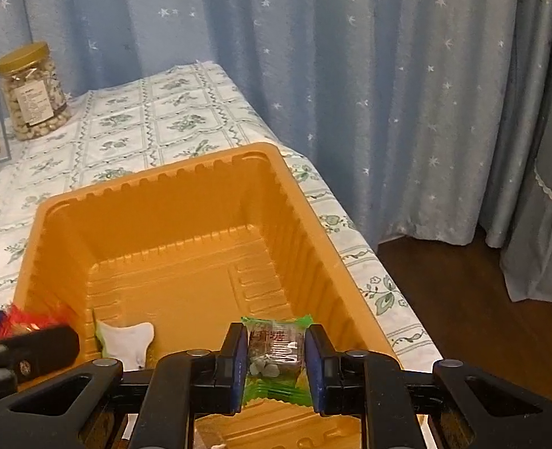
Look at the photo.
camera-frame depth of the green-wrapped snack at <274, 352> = 12.7 centimeters
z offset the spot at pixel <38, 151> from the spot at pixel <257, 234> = 17.9 centimeters
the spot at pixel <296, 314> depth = 29.5 centimeters
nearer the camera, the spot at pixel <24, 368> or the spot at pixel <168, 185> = the spot at pixel <24, 368>
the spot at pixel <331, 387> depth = 9.2 centimeters
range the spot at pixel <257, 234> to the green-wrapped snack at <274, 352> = 24.4 centimeters
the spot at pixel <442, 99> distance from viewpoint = 109.3 centimeters
